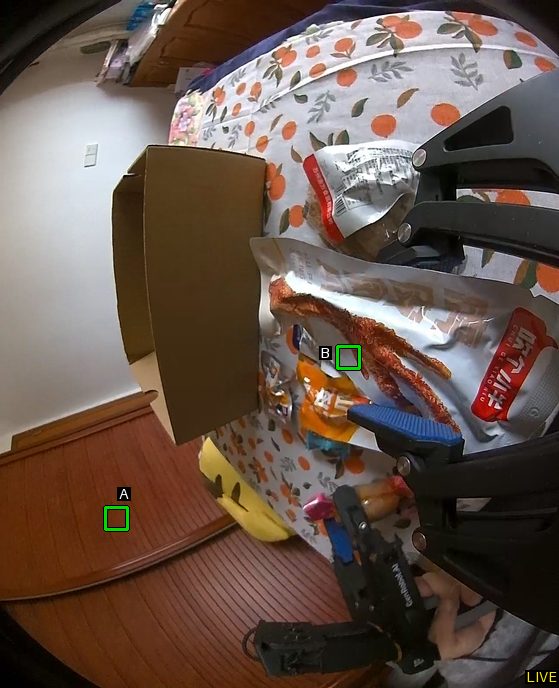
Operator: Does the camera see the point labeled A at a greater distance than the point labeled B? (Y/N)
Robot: Y
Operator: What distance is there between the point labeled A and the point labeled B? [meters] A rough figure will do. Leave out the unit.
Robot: 0.96
